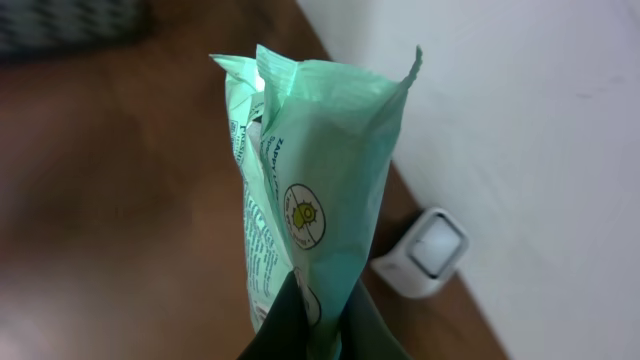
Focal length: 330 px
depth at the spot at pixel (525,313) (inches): 20
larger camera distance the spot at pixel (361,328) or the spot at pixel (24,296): spot at pixel (24,296)
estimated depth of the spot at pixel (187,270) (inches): 16
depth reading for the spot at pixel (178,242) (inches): 16
